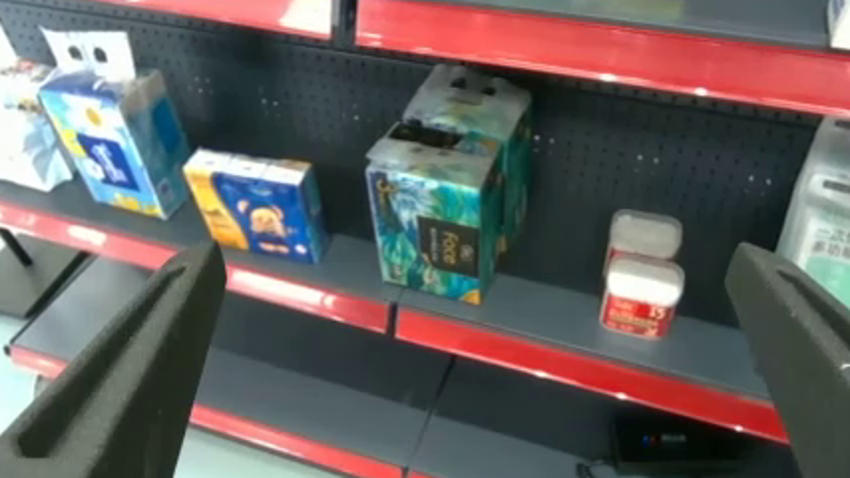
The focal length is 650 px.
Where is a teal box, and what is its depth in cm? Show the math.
Pixel: (116, 120)
Edge pixels: (93, 75), (167, 216)
Span in pixels = sqrt((167 - 93)^2 + (216 - 75)^2) = 159 px
Physical span: about 19.8 cm
Distance from the camera = focal length * physical span / span in pixels = 650 * 19.8 / 159 = 80.9 cm
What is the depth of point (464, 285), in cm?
78.7
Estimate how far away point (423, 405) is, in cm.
108.9
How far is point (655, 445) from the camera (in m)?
1.019
